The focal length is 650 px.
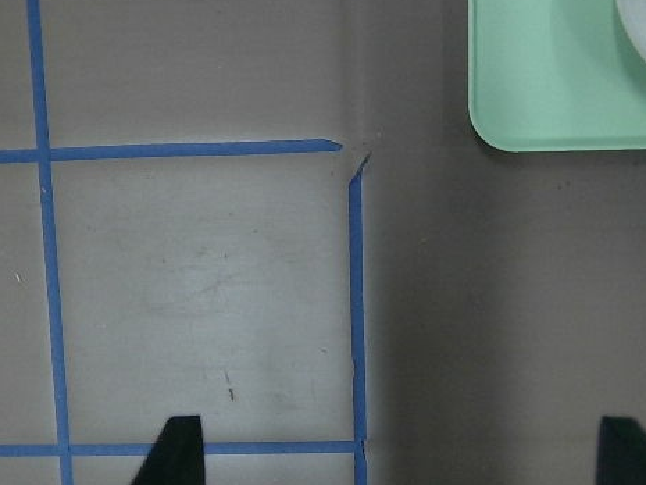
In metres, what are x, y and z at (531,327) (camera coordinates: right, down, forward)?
(0.163, 0.066, 0.507)

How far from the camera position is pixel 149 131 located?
1.655ft

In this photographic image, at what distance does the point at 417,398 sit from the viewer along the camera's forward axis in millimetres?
521

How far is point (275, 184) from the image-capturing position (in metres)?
0.504

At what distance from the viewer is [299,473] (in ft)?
1.754

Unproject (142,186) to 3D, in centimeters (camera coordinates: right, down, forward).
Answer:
(-14.1, -4.4, 51.0)

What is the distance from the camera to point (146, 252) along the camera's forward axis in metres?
0.517

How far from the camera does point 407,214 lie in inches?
19.73

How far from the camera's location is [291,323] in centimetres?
51.8

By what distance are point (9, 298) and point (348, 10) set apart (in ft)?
1.152

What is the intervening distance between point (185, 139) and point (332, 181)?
4.66 inches

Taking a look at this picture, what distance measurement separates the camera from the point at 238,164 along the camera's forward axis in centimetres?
50.4

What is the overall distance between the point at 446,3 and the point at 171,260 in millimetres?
289

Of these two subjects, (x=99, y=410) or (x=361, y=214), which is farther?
(x=99, y=410)

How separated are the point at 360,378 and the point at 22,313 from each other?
27.6cm

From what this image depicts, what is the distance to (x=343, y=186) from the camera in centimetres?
50.1

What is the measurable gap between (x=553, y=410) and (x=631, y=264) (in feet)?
0.427

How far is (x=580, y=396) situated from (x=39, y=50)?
501 millimetres

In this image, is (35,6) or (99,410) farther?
(99,410)

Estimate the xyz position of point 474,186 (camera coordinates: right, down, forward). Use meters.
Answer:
(0.116, -0.043, 0.495)

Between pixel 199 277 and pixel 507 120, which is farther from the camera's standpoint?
pixel 199 277
